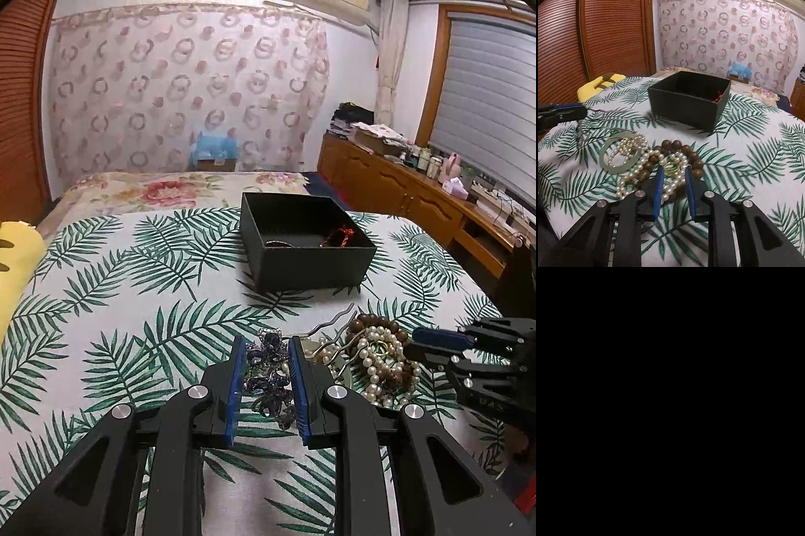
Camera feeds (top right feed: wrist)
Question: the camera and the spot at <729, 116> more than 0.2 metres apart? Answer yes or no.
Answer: yes

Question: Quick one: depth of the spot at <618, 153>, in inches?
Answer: 7.3 inches

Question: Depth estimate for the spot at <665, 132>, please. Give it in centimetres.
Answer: 21.3 centimetres

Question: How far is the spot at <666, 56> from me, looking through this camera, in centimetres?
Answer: 203.3 centimetres

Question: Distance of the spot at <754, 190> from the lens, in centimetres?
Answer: 12.4 centimetres

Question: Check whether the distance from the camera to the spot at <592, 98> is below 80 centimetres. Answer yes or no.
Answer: yes

